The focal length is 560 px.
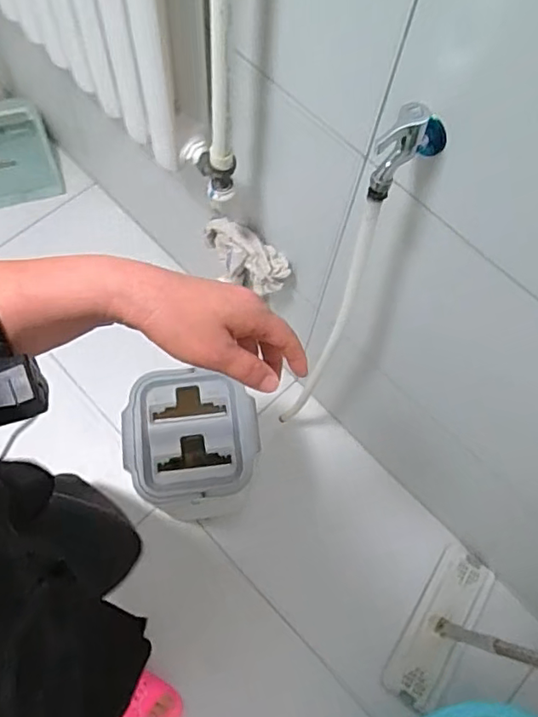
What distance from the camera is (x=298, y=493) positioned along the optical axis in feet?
4.423

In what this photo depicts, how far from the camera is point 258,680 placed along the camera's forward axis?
3.922ft

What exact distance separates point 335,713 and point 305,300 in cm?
83.5

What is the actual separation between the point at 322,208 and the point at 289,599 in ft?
2.869

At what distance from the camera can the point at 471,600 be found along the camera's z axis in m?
1.181

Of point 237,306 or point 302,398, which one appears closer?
point 237,306

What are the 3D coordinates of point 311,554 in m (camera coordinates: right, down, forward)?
(0.098, 0.455, 1.303)

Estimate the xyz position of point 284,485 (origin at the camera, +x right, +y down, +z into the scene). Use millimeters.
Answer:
(38, 306, 1355)

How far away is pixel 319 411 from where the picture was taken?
53.48 inches

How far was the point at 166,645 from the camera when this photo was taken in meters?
1.217

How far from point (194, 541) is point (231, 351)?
3.266 ft

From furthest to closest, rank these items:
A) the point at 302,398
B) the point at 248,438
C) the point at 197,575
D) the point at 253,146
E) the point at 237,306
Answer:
the point at 197,575
the point at 302,398
the point at 248,438
the point at 253,146
the point at 237,306

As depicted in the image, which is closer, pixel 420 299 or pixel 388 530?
pixel 420 299

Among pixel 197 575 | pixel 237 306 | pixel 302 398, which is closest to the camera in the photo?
pixel 237 306

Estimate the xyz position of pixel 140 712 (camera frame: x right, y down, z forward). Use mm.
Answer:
(-243, 671, 1068)

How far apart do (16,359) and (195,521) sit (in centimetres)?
100.2

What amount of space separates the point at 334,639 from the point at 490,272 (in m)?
0.839

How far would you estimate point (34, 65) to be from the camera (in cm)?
143.8

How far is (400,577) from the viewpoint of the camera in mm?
1236

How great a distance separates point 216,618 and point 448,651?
0.489 metres

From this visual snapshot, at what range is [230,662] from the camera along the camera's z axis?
47.79 inches

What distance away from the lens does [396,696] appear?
112.1 centimetres

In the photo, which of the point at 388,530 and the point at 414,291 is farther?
the point at 388,530
